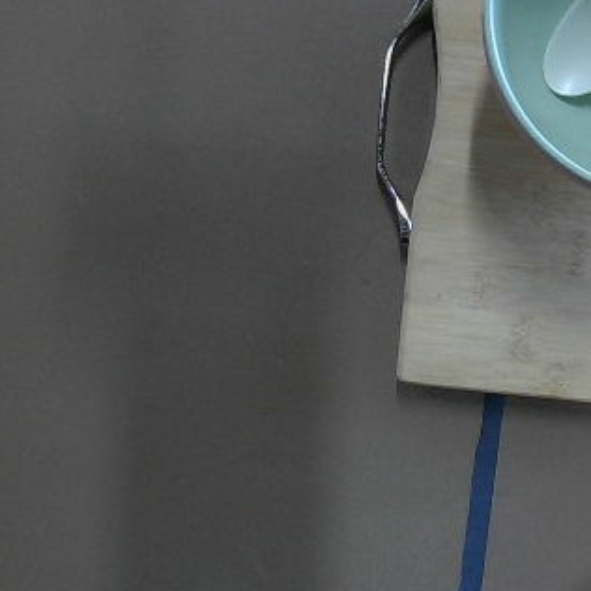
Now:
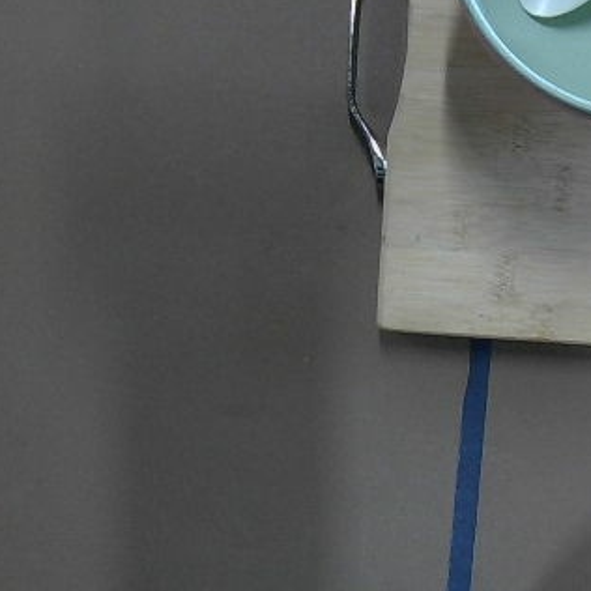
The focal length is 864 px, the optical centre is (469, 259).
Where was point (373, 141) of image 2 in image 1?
[399, 202]
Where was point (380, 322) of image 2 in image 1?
[399, 375]
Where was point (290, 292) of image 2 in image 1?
[314, 343]
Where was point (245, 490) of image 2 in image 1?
[263, 533]
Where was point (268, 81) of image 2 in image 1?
[301, 141]
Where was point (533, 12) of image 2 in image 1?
[557, 90]
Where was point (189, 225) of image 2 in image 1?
[220, 275]
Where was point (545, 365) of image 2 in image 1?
[555, 421]
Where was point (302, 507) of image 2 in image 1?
[316, 551]
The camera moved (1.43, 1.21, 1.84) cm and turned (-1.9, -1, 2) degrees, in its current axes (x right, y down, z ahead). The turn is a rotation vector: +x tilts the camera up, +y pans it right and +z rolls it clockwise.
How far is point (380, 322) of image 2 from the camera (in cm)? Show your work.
In image 1: (399, 375)
Lens distortion: small
Without the rotation = (399, 375) rotated by (1.9, 1, -2) degrees = (418, 348)
Shift in x = 418 - 380 = 38 px
Pixels from centre = 418 - 469 = -51 px
Depth = (focal length × move right - pixels from centre × move ahead) / shift = (864 × 1.43 - (-51) × 1.84) / 38 = (1235.52 - (-93.84)) / 38 = 1329.36 / 38 = 35.0 cm
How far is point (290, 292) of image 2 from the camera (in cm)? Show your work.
In image 1: (314, 343)
Lens distortion: small
Without the rotation = (314, 343) rotated by (1.9, 1, -2) degrees = (332, 319)
Shift in x = 332 - 290 = 42 px
Pixels from centre = 332 - 469 = -137 px
Depth = (focal length × move right - pixels from centre × move ahead) / shift = (864 × 1.43 - (-137) × 1.84) / 42 = (1235.52 - (-252.08)) / 42 = 1487.6 / 42 = 35.4 cm
